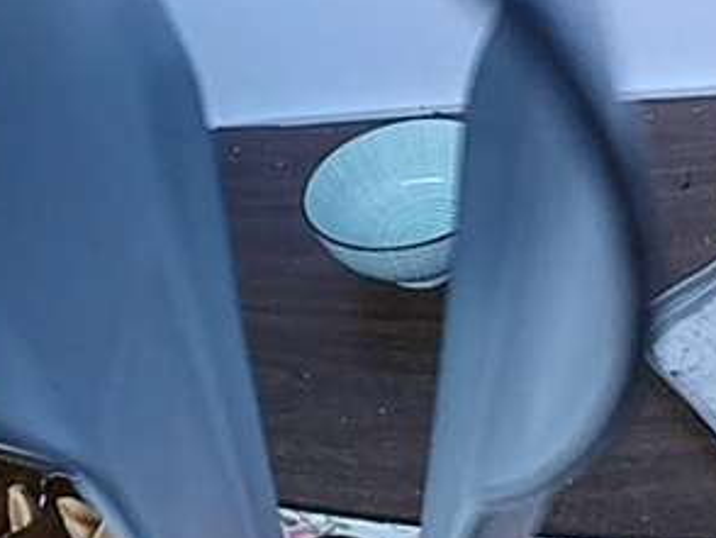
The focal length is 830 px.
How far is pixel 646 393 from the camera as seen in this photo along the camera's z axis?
1.197 ft

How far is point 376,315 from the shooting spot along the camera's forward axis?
1.474ft

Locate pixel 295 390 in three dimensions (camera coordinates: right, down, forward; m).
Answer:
(-0.031, 0.062, 0.421)

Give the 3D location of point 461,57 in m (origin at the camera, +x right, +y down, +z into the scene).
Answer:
(0.075, -0.152, 0.579)

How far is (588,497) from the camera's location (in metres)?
0.335

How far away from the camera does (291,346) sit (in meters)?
0.445

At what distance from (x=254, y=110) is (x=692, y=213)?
35.8cm

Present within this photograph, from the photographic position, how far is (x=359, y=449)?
38.4cm

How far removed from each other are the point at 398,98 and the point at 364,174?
16.3cm

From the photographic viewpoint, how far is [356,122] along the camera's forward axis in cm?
59.9

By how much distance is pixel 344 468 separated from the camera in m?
0.378

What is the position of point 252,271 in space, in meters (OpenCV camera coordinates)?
(-0.064, 0.002, 0.500)

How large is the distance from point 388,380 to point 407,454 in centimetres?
4.7

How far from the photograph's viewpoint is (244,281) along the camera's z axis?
49.7 cm

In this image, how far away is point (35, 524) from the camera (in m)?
0.334
